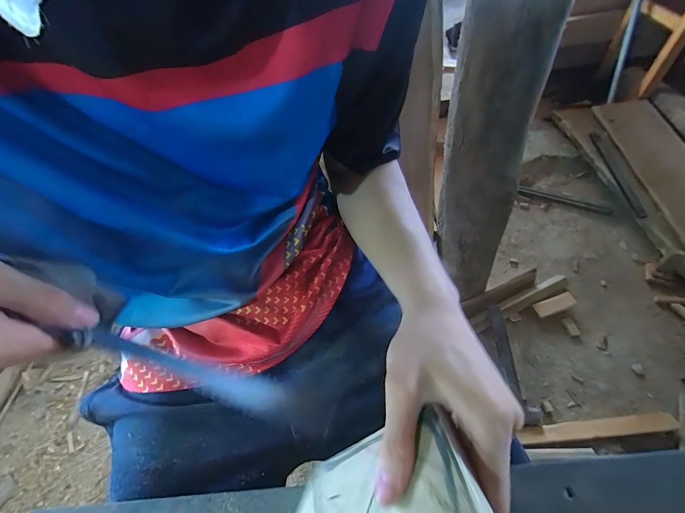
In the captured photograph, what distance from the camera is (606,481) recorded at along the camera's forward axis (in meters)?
0.236

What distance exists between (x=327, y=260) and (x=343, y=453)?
18.8 cm

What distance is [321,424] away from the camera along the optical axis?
32.5 cm

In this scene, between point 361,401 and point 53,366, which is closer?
point 361,401

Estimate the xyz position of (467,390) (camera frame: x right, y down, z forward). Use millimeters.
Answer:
(73, 79, 182)

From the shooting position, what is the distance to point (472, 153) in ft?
2.530

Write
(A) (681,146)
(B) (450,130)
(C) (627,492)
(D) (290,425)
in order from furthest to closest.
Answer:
(A) (681,146) > (B) (450,130) > (D) (290,425) > (C) (627,492)

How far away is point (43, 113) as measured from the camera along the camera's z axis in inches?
6.52

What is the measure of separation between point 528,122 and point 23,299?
0.895 metres

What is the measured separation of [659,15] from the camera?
1.294 m

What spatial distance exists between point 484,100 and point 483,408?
0.721m

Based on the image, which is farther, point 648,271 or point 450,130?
point 648,271

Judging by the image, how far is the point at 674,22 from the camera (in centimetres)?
125.1

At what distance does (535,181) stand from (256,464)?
151.7 cm

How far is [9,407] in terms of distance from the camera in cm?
113.6

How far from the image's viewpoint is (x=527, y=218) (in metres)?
1.281

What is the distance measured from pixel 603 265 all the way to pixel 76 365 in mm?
1969

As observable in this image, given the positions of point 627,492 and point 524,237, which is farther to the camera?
point 524,237

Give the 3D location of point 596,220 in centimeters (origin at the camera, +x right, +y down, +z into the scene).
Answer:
(93.9, -13.4, 113.7)

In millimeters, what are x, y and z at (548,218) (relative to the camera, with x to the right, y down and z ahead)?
(827, -154, 1236)

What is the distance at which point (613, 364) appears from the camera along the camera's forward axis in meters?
0.925

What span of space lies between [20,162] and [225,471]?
1.017ft

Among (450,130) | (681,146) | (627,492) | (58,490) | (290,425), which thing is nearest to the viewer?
(627,492)
